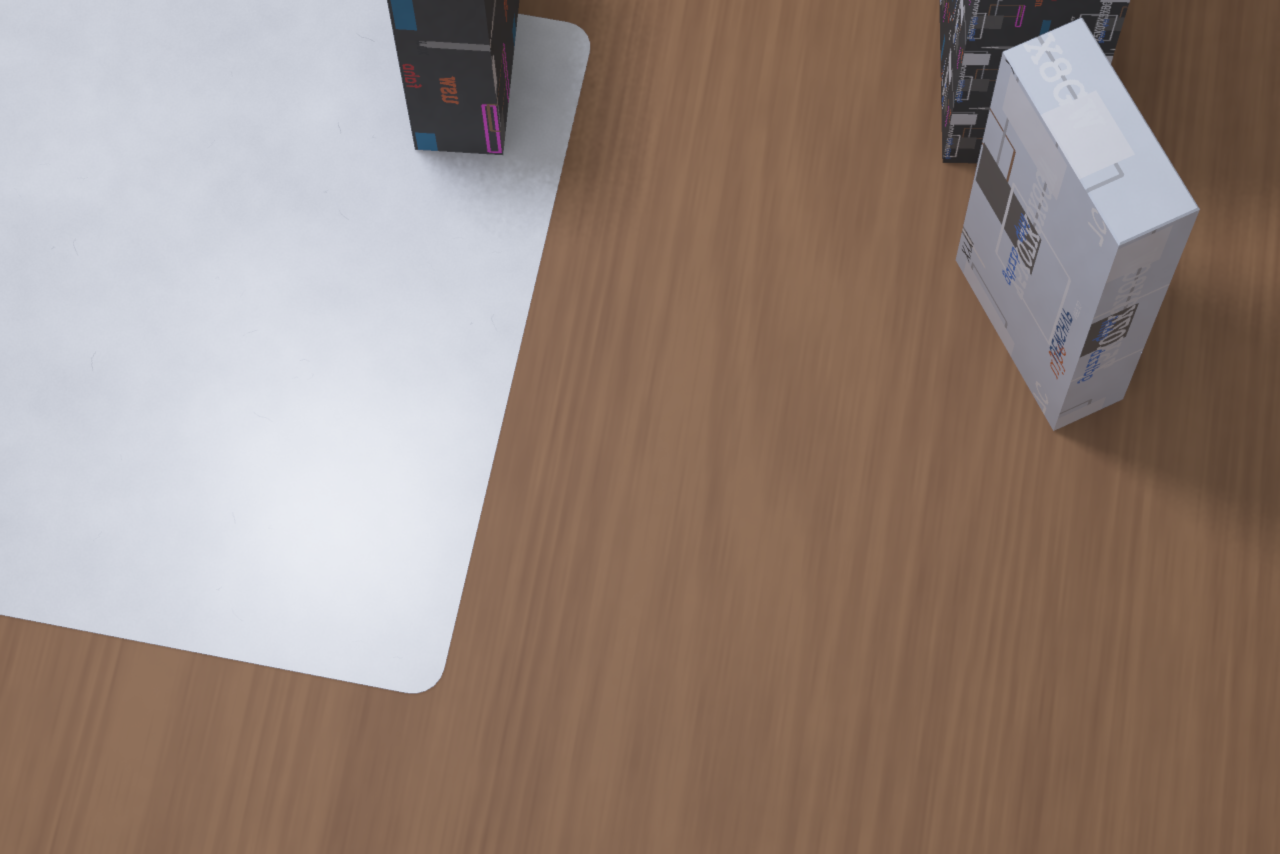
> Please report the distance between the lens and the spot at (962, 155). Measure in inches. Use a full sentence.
In camera coordinates, the spot at (962, 155) has a depth of 48.6 inches.
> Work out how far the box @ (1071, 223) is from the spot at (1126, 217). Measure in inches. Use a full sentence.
From the box @ (1071, 223) to the spot at (1126, 217) it is 1.5 inches.
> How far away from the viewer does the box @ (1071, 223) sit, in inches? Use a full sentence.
The depth at the box @ (1071, 223) is 41.6 inches.
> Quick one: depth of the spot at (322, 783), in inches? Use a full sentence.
Looking through the camera, the spot at (322, 783) is about 44.9 inches away.
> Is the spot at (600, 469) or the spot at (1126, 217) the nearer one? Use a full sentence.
Between the spot at (1126, 217) and the spot at (600, 469), the nearer to the camera turns out to be the spot at (1126, 217).
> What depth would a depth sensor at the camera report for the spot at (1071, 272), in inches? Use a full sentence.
From the viewpoint of this photo, the spot at (1071, 272) is 42.6 inches away.
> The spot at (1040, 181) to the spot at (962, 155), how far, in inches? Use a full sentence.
Going straight from the spot at (1040, 181) to the spot at (962, 155) covers 6.5 inches.
